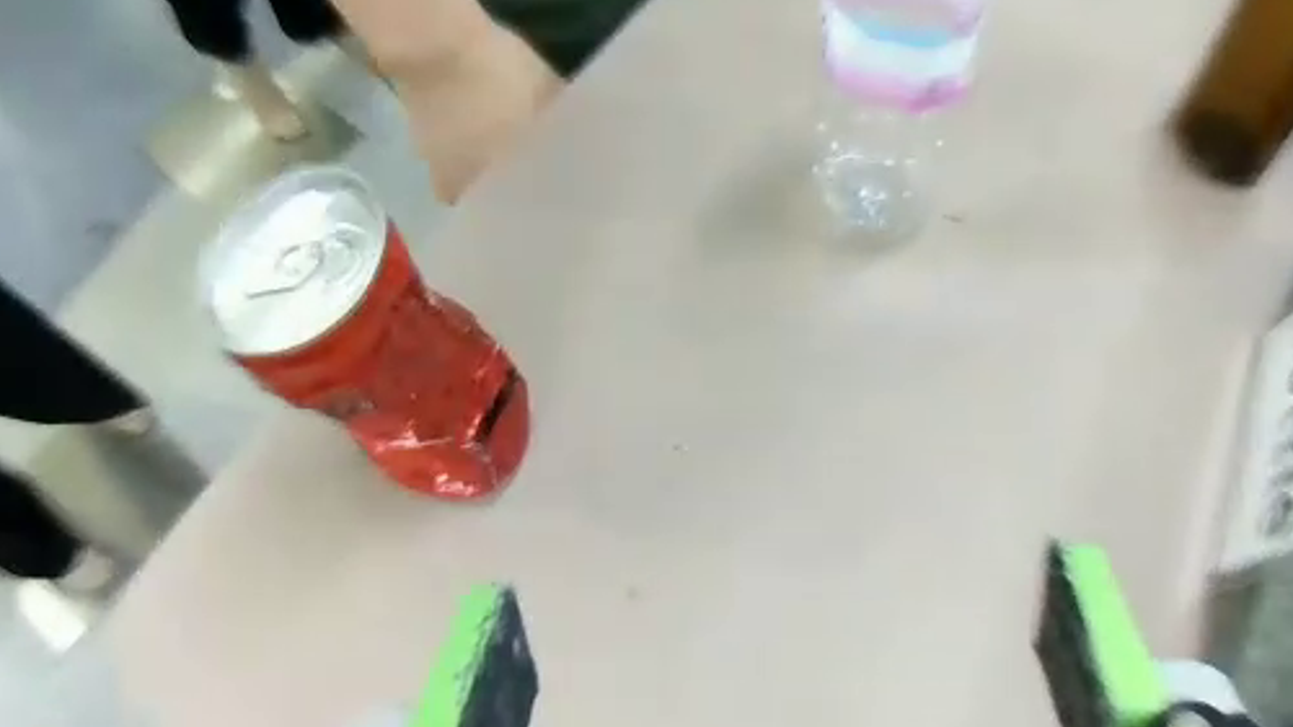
Input: Does the width of the red can exceed 8 centimetres?
Output: Nope.
Input: So how far away from us is the red can in this picture? Answer in a sentence.
Output: The depth is 20.6 centimetres.
